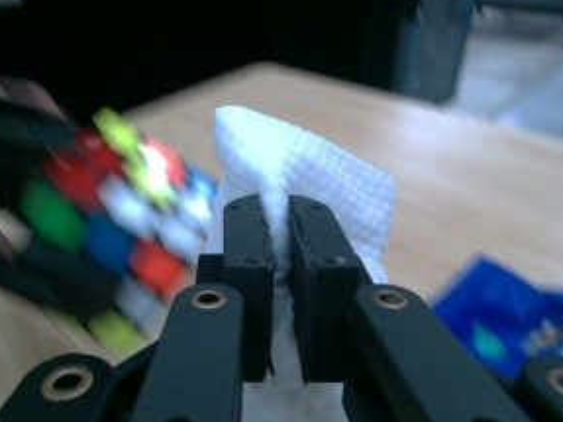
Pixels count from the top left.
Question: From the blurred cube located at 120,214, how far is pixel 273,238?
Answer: 6.8 cm

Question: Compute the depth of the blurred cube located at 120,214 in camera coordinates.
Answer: 14.1 cm

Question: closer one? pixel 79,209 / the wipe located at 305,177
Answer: the wipe located at 305,177

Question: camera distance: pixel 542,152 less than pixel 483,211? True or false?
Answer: false

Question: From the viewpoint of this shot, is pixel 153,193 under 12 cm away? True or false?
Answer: false

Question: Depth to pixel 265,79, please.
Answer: 62.2 cm

